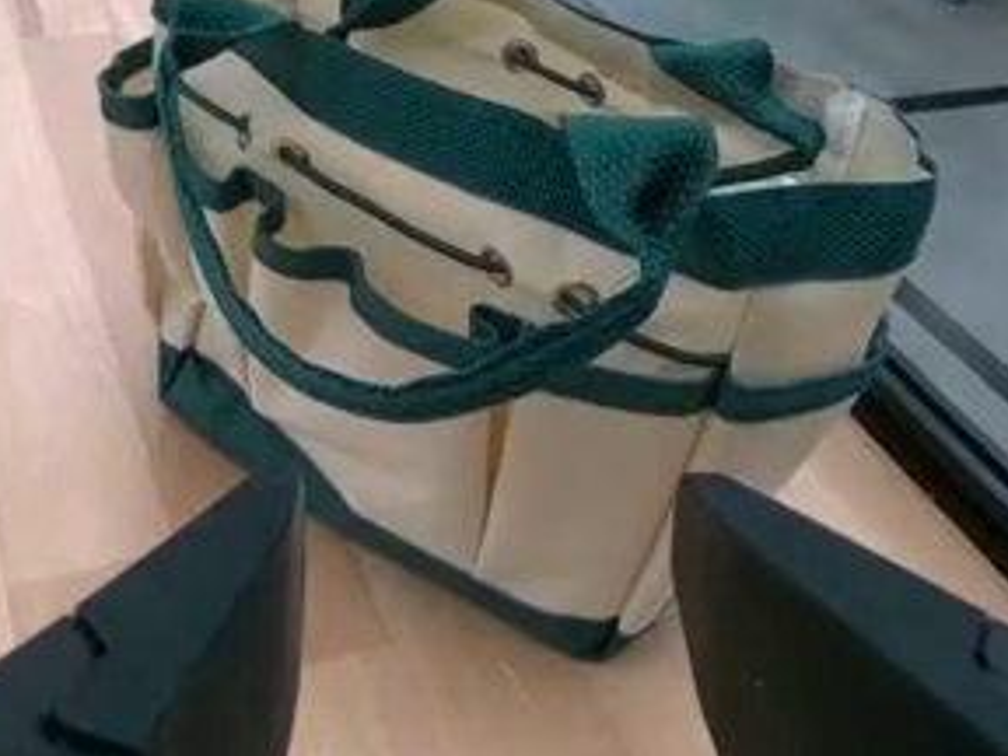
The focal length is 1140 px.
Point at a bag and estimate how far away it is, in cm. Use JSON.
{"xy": [488, 232], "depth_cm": 23.5}
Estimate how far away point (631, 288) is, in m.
0.211
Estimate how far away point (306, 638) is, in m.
0.308
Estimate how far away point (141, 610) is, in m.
0.076
